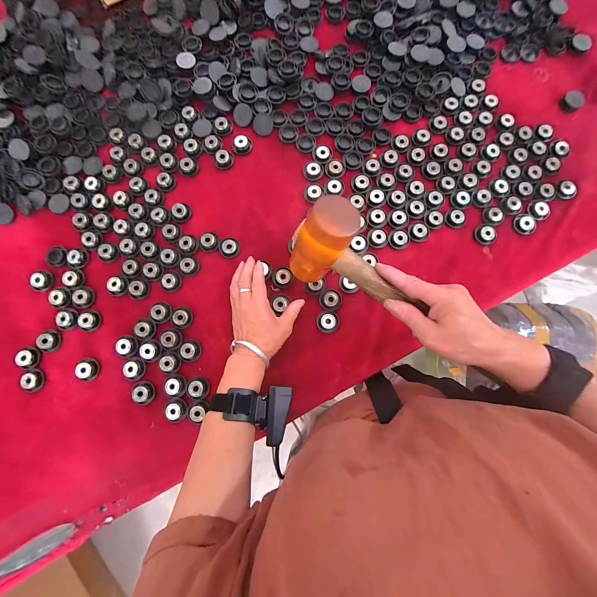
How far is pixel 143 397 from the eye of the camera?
36.3 cm

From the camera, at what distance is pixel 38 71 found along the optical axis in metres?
0.43

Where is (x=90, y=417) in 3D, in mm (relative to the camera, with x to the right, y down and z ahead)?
(-315, 181, 381)

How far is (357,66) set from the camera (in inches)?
17.53

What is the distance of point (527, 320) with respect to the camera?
669 mm

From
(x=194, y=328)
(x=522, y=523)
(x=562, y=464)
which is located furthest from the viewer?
(x=194, y=328)

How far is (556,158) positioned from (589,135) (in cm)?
8.3

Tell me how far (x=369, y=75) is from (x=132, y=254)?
0.51 meters

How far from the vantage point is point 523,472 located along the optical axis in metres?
0.15

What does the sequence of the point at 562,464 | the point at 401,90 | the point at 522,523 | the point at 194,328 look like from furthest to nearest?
the point at 401,90
the point at 194,328
the point at 562,464
the point at 522,523

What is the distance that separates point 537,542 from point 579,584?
0.052ft

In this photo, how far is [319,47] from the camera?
1.494 ft

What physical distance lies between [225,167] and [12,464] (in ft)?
1.87

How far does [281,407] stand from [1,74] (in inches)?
28.78

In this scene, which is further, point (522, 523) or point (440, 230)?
point (440, 230)

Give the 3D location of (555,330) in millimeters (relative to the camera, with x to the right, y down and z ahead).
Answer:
(672, 85, 658)

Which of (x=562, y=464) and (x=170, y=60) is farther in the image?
(x=170, y=60)

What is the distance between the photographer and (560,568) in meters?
0.12

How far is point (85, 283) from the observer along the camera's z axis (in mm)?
396

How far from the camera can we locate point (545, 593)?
0.374ft

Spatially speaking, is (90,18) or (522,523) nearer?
(522,523)

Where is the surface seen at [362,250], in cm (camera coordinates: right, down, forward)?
(10.0, -7.5, 39.5)

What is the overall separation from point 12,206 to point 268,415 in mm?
528
